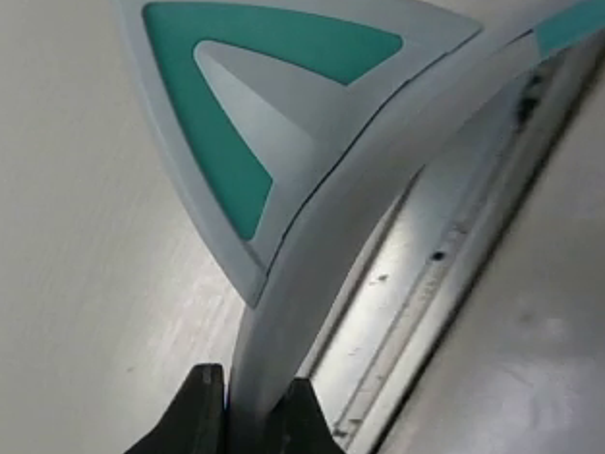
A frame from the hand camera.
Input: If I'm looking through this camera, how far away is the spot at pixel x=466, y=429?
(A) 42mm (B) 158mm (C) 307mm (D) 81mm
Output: C
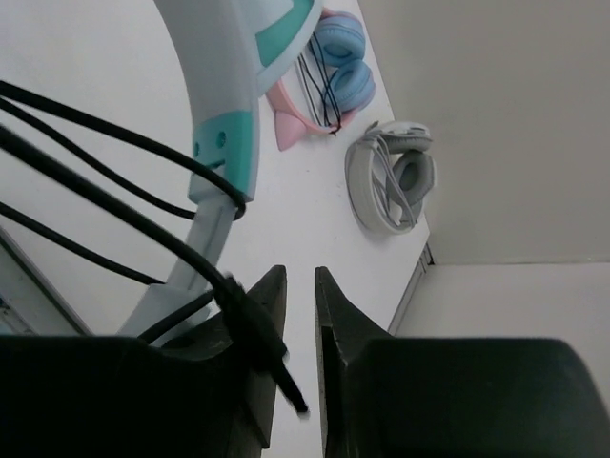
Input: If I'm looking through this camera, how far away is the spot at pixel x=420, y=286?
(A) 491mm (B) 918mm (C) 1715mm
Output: B
